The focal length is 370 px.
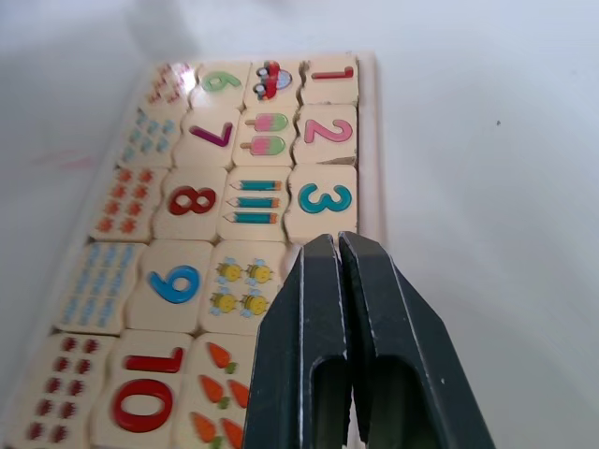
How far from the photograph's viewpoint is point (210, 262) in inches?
5.58

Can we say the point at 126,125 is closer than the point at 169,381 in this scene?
No

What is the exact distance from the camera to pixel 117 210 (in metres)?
0.16

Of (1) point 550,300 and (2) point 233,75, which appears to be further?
(2) point 233,75

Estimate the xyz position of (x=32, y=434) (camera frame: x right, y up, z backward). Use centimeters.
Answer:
(-8.8, -7.0, -11.9)

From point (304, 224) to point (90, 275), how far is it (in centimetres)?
8.8

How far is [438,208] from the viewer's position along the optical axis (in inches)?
5.89

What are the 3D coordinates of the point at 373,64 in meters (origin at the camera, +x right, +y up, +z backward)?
(0.040, 0.083, -0.193)

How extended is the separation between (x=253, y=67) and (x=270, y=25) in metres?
0.04

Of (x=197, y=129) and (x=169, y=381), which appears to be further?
(x=197, y=129)

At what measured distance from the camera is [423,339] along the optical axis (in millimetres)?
61

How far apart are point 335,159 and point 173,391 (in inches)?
4.25

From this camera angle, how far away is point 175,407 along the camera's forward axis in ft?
0.39

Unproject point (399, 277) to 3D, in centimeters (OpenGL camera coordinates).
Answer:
(2.0, -1.1, -7.3)

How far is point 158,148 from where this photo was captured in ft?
0.57

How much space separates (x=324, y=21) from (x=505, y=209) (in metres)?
0.15

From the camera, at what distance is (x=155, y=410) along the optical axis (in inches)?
4.64

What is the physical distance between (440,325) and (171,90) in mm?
182

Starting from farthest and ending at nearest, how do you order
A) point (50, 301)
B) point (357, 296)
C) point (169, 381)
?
point (50, 301), point (169, 381), point (357, 296)

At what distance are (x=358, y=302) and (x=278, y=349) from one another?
0.02 m

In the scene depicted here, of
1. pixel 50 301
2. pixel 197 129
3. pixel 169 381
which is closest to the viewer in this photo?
pixel 169 381

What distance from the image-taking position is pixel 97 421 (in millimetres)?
118

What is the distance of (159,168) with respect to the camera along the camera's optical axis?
16.8 centimetres
